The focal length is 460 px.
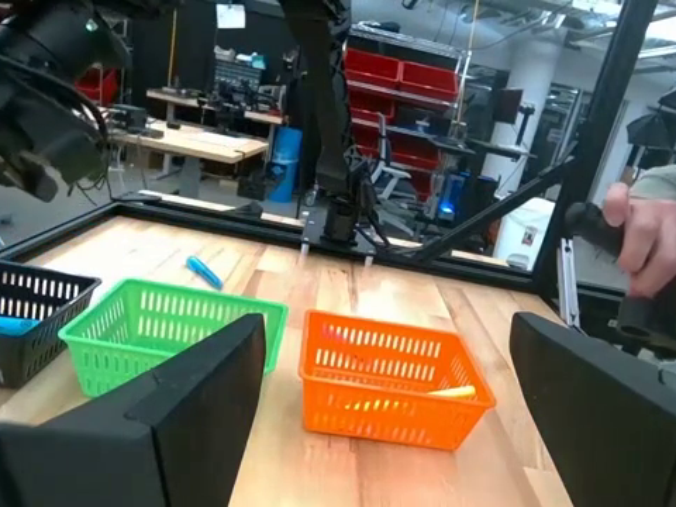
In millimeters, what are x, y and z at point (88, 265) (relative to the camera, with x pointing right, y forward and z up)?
(-303, 559, -15)

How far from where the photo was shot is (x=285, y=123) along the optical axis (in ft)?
11.717

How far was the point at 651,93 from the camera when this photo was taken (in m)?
3.979

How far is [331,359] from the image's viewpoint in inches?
17.46

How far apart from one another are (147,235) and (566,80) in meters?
4.288

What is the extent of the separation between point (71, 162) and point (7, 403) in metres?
0.177

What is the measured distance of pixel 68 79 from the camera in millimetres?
350

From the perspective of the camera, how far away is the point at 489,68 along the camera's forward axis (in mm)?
3981

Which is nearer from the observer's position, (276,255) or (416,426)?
(416,426)

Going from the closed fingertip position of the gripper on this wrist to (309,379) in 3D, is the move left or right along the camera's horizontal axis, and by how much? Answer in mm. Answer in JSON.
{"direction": "left", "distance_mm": 34}

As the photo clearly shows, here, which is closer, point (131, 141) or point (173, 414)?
point (173, 414)

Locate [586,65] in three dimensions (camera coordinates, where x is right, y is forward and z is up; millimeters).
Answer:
(2185, 3927, 1653)

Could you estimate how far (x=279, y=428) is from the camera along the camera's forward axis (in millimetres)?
357

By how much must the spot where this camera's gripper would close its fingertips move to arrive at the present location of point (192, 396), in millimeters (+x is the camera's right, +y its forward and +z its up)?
(-35, -41, -1)

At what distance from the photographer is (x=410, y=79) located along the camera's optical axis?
3.524m

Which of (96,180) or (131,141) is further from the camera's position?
(131,141)

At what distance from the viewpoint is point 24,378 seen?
0.338 m

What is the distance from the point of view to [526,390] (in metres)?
0.098

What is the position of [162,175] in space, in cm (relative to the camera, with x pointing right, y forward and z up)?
(-123.9, 325.8, 55.2)

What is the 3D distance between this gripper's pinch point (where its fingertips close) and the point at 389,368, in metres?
0.352

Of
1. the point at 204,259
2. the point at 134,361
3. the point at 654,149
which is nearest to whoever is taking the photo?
the point at 134,361

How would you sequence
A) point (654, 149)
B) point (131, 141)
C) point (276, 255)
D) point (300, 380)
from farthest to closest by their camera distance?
1. point (654, 149)
2. point (131, 141)
3. point (276, 255)
4. point (300, 380)

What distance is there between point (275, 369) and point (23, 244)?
366 millimetres

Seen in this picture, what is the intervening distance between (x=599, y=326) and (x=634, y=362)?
0.822m

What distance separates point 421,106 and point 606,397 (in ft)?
12.275

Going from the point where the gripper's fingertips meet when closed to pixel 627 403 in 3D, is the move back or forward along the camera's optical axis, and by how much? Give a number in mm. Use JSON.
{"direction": "back", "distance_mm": 42}

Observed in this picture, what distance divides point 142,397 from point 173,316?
386mm
